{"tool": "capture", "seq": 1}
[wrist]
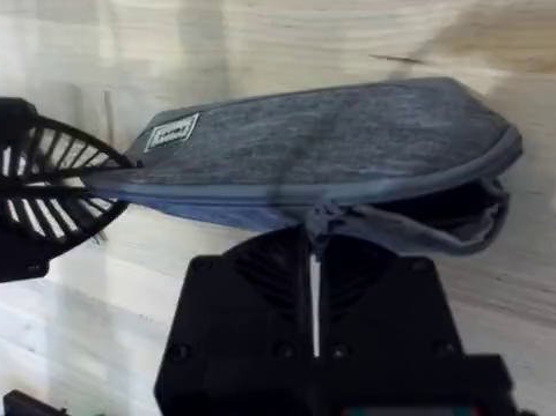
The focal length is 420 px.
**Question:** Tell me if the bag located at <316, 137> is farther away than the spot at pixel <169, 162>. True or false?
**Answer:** False

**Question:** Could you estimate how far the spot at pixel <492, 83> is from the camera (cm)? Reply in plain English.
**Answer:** Along the camera's viewing axis, the spot at pixel <492, 83> is 21.6 centimetres out.

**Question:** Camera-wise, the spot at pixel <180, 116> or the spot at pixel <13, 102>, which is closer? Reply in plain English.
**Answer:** Comparing how far the spot at pixel <180, 116> and the spot at pixel <13, 102> are from the camera, the nearer is the spot at pixel <13, 102>.

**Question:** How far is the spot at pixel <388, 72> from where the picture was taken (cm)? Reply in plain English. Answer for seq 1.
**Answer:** The z-distance from the camera to the spot at pixel <388, 72> is 23.7 centimetres.

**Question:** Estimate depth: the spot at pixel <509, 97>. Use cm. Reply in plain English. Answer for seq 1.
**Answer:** The spot at pixel <509, 97> is at a depth of 21.4 centimetres.

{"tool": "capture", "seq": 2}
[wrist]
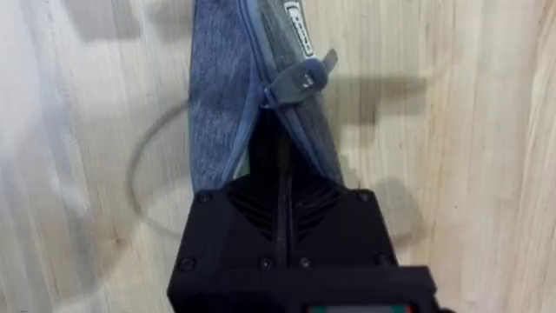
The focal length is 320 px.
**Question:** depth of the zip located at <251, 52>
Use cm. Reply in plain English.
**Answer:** In camera coordinates, the zip located at <251, 52> has a depth of 18.1 centimetres.

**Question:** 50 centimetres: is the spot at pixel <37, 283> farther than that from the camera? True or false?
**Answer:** False

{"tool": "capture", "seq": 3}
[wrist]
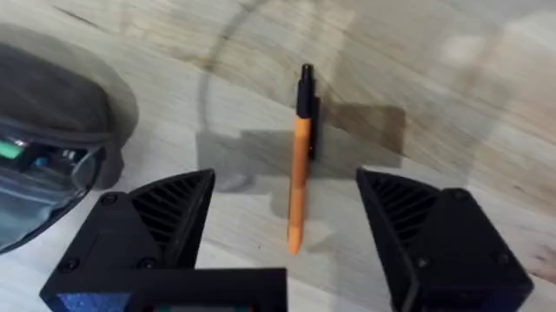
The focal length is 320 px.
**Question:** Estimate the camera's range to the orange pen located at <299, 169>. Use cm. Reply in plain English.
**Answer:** The orange pen located at <299, 169> is at a depth of 21.7 centimetres.

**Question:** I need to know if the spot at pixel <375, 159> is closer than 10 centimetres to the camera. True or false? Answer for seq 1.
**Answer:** False

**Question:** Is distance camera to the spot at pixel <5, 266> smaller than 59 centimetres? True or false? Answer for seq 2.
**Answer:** True

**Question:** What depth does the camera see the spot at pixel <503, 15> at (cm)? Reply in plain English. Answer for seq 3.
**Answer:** The camera is separated from the spot at pixel <503, 15> by 17.6 centimetres.

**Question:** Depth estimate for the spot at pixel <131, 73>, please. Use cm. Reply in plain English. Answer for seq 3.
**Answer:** The spot at pixel <131, 73> appears at a camera distance of 21.7 centimetres.

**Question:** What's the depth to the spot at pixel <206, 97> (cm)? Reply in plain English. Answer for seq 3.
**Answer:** The spot at pixel <206, 97> has a depth from the camera of 21.7 centimetres.

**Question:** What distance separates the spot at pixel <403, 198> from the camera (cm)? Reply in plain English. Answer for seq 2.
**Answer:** The range from the camera to the spot at pixel <403, 198> is 27.0 centimetres.

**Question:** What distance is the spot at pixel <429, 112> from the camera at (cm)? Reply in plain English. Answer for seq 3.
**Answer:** By my estimate, the spot at pixel <429, 112> is 20.1 centimetres from the camera.

